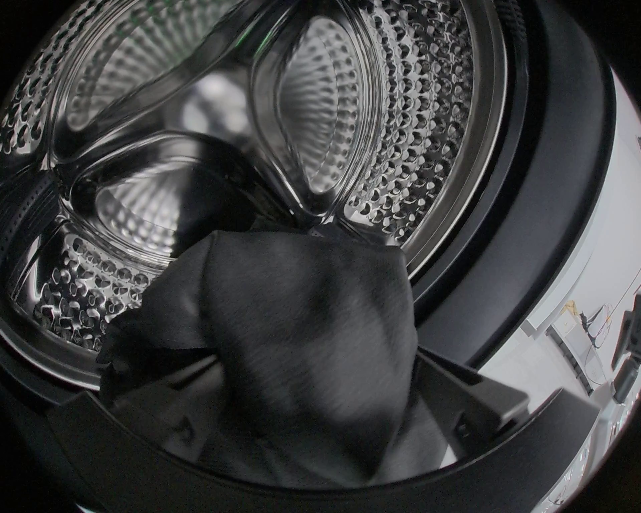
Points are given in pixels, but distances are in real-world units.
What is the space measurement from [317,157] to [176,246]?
0.274 metres

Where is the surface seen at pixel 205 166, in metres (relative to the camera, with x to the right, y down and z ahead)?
(-0.144, -0.113, 0.182)

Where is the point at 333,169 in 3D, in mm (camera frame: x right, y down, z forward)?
(24, -150, 281)

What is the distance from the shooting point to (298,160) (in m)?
0.236

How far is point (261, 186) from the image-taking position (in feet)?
0.773

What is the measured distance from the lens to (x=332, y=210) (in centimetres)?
32.9

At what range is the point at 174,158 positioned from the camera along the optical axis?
0.498ft

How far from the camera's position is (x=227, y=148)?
0.178 m

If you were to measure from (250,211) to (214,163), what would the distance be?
0.289 ft

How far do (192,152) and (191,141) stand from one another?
0.014 metres

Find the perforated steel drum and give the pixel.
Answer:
[373, 134]

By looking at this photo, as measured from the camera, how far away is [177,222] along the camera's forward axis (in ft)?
0.703

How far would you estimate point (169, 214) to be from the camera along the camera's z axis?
200 mm

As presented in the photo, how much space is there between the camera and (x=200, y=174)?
185mm
